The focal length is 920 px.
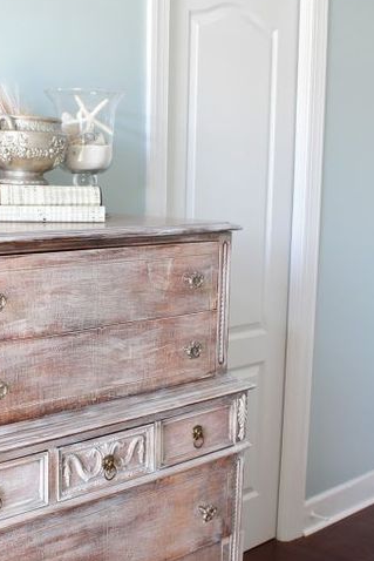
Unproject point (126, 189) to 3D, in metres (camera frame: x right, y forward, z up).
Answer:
(-0.18, 2.78, 0.27)

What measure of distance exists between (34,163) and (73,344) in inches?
17.8

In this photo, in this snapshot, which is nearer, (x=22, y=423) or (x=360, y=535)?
(x=22, y=423)

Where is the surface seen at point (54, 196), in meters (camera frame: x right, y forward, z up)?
(-0.31, 2.12, 0.19)

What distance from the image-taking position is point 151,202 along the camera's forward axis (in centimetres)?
286

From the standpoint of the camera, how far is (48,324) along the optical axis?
1.93m

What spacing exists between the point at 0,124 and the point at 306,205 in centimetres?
166

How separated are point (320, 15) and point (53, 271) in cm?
199

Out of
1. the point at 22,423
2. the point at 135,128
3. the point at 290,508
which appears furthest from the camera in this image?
the point at 290,508

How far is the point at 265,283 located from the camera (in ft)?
11.3

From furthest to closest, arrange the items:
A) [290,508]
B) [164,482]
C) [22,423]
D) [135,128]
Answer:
[290,508] > [135,128] > [164,482] > [22,423]

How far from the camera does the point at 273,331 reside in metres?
3.50

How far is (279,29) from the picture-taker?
3.38m

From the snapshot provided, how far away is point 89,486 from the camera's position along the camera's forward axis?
2018 mm

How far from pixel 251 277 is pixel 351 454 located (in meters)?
1.10

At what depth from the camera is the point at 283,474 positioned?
3.59 meters

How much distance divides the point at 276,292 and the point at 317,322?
0.98 ft

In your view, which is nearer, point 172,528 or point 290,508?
point 172,528

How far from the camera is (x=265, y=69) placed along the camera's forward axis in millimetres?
3337

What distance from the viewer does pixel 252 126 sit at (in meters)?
3.31

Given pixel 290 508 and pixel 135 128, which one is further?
pixel 290 508

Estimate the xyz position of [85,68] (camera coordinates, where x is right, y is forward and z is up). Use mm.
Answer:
(-288, 2608, 594)

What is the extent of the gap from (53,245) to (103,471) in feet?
1.74
